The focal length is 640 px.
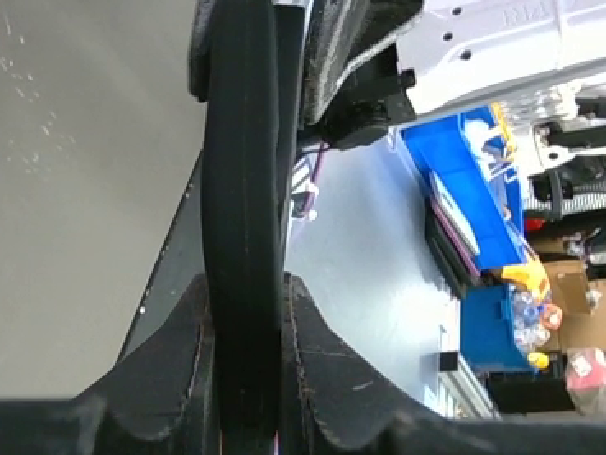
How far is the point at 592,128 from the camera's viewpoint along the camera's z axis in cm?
148.3

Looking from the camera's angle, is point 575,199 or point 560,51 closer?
point 560,51

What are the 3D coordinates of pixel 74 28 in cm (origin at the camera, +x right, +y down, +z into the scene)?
(-14.8, -12.9, 40.0)

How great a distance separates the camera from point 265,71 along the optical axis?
0.354ft

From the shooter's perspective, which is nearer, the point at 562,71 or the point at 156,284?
the point at 156,284

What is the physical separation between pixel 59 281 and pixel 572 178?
4.774 metres

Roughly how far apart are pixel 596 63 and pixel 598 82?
1.072 metres

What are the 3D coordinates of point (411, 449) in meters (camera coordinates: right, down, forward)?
(0.006, 0.013, 0.037)

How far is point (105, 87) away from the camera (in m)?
0.418

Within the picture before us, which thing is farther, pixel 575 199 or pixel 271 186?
pixel 575 199

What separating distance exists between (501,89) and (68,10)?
0.310m

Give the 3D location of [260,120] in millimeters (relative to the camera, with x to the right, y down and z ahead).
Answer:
(-7, -17, 103)

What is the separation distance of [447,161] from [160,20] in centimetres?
59.8

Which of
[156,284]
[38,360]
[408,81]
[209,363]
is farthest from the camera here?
[408,81]

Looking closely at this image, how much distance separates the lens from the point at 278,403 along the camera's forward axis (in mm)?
110

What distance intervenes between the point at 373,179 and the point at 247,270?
73.3 cm

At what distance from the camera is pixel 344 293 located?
2.225 ft

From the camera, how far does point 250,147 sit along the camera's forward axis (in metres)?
0.100

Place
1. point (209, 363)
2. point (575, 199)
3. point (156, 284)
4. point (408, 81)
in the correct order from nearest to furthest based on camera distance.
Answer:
point (209, 363) → point (156, 284) → point (408, 81) → point (575, 199)

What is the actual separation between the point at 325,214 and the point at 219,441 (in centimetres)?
57.1

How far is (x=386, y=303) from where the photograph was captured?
77.8 centimetres

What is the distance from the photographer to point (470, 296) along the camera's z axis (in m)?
3.217

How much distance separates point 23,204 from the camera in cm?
34.0
